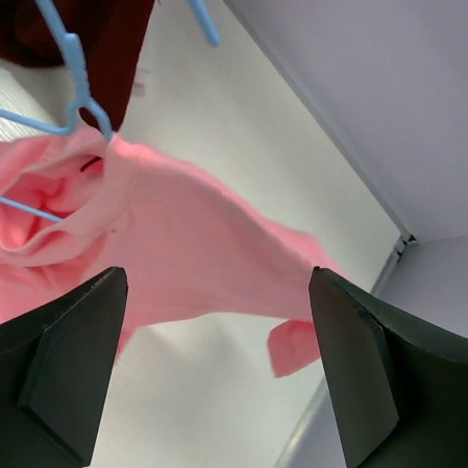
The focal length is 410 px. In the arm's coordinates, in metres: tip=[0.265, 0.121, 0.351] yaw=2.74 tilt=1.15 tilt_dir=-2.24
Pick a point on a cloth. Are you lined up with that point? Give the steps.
Cloth: at (102, 3)
Where the gripper would land, going straight down: (57, 296)
Offset right in the image ≈ -0.011 m (measured parallel to the ground, though from here the point appears right of the landing spot)
Offset up in the image ≈ 0.242 m
Image right, in the arm's axes = (cos(yaw), sin(yaw)) = (cos(2.74), sin(2.74)) = (-0.920, 0.391)
Image up, in the arm's axes = (-sin(yaw), cos(yaw)) = (-0.391, -0.920)
Move = offset right × image right + offset up × image up = -0.011 × (-0.920, 0.391) + 0.242 × (-0.391, -0.920) = (-0.085, -0.227) m
Target = tip + move = (0.265, 0.121) + (-0.085, -0.227) = (0.180, -0.106) m
Length of the move = √((-0.085)² + (-0.227)²) = 0.242 m
Lined up (within 0.02 m)? 0.242 ≥ 0.02, so no
